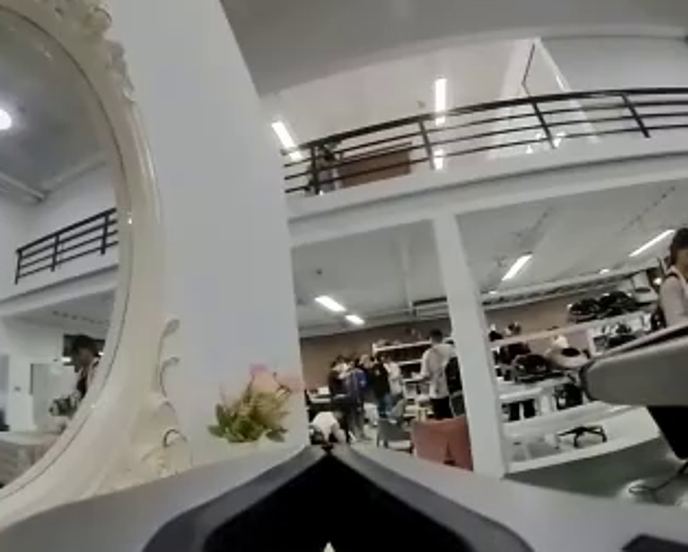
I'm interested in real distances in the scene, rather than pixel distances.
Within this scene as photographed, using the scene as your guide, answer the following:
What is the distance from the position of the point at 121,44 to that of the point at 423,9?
4.803 metres

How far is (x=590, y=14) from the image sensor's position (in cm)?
347.4

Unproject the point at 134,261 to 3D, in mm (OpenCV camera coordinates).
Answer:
(-323, -22, 455)

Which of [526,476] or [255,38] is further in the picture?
[255,38]

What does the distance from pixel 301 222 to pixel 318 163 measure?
2.900ft

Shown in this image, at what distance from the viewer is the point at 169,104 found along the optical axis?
1.898 feet

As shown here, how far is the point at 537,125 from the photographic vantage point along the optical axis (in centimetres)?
351.3

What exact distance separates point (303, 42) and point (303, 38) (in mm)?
63

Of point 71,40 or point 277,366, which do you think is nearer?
point 71,40

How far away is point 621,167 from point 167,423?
4.442m

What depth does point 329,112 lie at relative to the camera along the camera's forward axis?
4.822m

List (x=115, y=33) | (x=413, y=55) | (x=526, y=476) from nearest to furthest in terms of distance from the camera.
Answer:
(x=115, y=33)
(x=526, y=476)
(x=413, y=55)

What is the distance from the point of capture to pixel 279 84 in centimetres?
444.6

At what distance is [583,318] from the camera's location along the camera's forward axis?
298.4 centimetres

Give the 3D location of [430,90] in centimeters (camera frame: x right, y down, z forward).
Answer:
(133.5, -281.3, 457.8)

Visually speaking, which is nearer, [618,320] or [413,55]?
[618,320]

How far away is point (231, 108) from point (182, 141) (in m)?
0.393

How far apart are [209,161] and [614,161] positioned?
412.7cm

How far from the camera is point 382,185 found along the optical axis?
11.029 ft

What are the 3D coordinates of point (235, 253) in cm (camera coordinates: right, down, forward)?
(-27.3, -5.8, 80.4)

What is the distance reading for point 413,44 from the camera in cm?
407.8

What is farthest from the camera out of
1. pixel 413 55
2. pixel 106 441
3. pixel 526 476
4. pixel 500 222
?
pixel 413 55

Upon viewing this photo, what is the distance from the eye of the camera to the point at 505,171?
3.169m
